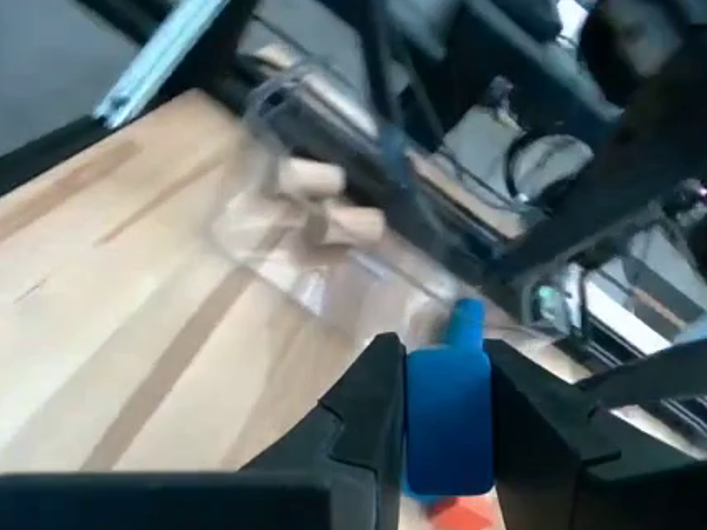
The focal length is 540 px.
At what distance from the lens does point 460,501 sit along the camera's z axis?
31.5 cm

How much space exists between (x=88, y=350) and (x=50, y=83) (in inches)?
58.31

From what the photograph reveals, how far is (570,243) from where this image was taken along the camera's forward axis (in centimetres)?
13.2

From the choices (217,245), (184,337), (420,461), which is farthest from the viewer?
(217,245)

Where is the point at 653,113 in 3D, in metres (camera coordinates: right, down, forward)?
(0.079, -0.040, 0.135)

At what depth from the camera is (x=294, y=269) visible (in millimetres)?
408

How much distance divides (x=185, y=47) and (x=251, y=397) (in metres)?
0.277

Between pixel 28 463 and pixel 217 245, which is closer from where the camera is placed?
pixel 28 463

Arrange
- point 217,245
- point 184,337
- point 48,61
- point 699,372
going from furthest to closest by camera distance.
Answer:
1. point 48,61
2. point 217,245
3. point 184,337
4. point 699,372

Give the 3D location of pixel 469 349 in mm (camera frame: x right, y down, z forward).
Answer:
(21, 15, 93)

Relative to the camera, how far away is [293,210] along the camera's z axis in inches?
17.66

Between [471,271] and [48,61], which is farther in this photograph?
[48,61]

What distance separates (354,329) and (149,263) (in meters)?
0.148

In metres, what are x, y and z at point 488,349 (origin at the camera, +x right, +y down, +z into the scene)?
(0.025, 0.016, 0.098)

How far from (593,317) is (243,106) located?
42.8cm

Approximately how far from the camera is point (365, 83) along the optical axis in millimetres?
449

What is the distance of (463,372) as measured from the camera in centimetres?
9.1

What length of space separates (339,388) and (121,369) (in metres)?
0.244

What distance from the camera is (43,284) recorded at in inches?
11.73

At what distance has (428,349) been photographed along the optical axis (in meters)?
0.094

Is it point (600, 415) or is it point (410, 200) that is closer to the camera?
point (600, 415)

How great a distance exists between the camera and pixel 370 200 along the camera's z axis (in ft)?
1.628

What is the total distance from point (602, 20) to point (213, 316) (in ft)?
0.877
